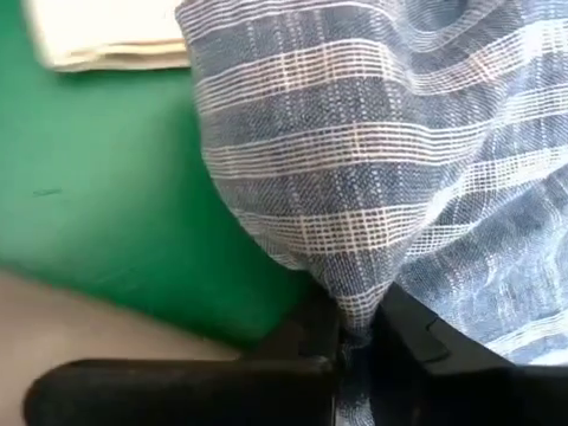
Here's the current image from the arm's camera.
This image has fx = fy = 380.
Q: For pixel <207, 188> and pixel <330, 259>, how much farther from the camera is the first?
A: 4.9 cm behind.
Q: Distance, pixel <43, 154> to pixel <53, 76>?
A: approx 2.4 cm
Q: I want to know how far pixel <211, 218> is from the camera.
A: It's roughly 13.3 cm from the lens.
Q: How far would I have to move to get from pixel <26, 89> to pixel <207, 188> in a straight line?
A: My estimate is 5.9 cm.
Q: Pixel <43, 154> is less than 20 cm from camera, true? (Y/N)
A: Y
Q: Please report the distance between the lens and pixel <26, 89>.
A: That's 11.5 cm.
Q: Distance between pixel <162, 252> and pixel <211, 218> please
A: approx 1.9 cm
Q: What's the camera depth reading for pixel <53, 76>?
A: It's 11.8 cm away.
